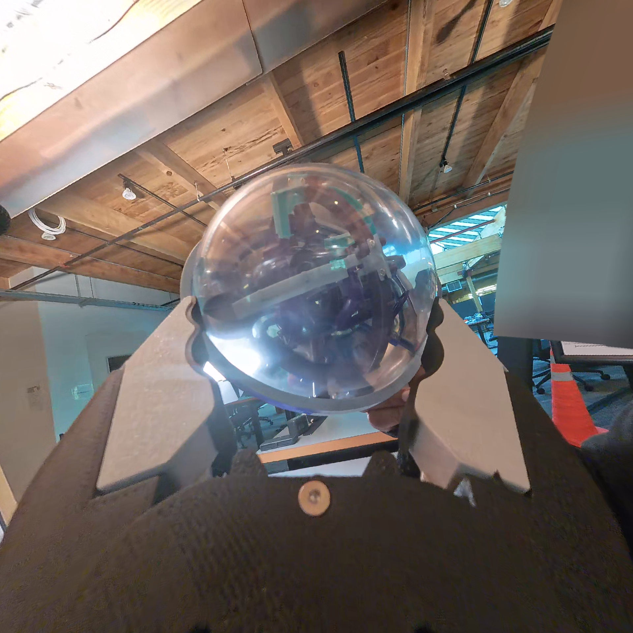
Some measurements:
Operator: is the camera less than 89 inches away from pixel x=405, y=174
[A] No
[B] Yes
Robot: [A]
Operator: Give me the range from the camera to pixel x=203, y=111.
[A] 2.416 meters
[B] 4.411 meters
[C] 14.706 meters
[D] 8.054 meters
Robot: [A]
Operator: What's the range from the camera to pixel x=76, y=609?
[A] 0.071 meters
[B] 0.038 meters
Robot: [B]
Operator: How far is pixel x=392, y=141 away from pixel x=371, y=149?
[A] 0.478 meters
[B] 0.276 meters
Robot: [B]
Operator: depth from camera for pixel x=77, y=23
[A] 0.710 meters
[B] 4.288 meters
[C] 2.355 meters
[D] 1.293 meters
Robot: [D]
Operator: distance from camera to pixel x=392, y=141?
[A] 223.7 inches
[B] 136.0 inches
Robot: [B]
